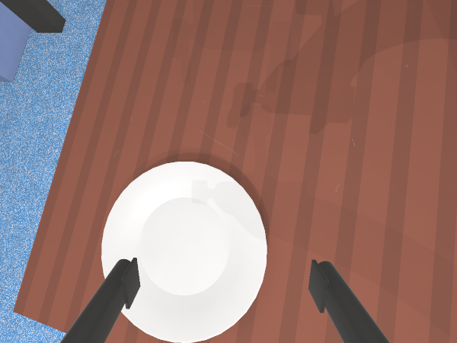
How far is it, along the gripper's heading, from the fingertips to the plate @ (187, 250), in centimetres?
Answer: roughly 17.7 cm
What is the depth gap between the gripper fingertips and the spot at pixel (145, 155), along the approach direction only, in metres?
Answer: roughly 0.262 m
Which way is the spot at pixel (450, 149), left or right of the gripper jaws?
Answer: right
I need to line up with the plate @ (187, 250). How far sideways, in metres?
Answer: left: 0.050 m
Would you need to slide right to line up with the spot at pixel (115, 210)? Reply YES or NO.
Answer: NO
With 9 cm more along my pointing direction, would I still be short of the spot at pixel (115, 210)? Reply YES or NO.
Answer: YES
